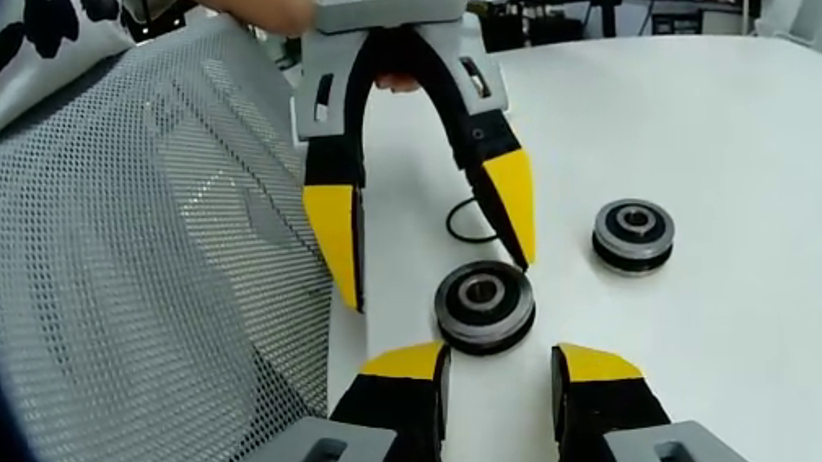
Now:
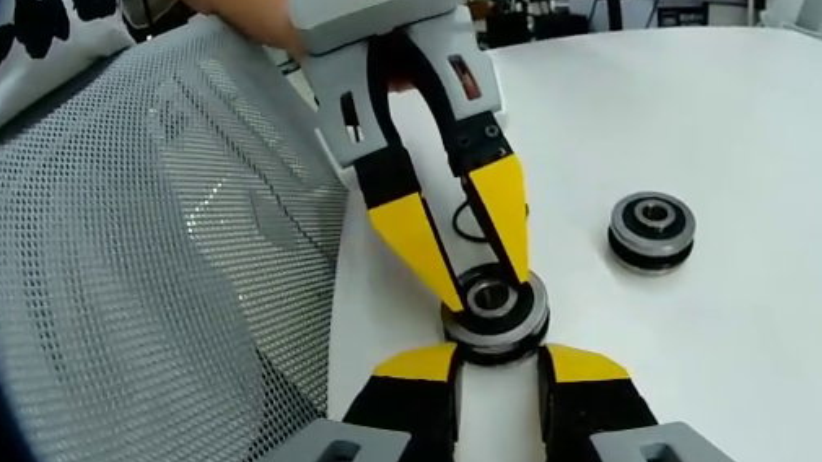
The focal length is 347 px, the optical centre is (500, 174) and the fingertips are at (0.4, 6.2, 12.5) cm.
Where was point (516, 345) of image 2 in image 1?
[504, 336]
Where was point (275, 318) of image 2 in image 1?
[270, 315]
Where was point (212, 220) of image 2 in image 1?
[208, 218]
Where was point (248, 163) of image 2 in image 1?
[239, 162]
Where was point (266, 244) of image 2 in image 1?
[259, 242]
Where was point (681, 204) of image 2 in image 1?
[661, 210]
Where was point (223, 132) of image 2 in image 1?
[214, 131]
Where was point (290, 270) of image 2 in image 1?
[283, 268]
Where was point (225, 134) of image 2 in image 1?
[216, 133]
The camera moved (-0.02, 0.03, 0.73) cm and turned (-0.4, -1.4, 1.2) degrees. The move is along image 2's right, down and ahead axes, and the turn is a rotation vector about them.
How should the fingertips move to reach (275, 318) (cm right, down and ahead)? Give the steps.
Same point in image 1: (270, 315)
Lens distortion: too large to triangulate
Estimated depth ≈ 13.8 cm
Right of the camera ≈ -11.4 cm
Down from the camera ≈ 7.3 cm
Offset = (right, down, depth) - fingertips = (-11.4, 7.3, 13.8) - (0.4, 6.2, 12.5) = (-11.8, 1.1, 1.3) cm
Between the fingers? no
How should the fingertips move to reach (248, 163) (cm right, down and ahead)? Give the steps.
Same point in image 1: (239, 162)
Lens distortion: too large to triangulate
Estimated depth ≈ 17.8 cm
Right of the camera ≈ -16.0 cm
Down from the camera ≈ -0.7 cm
Offset = (right, down, depth) - fingertips = (-16.0, -0.7, 17.8) - (0.4, 6.2, 12.5) = (-16.4, -6.9, 5.3) cm
Between the fingers? no
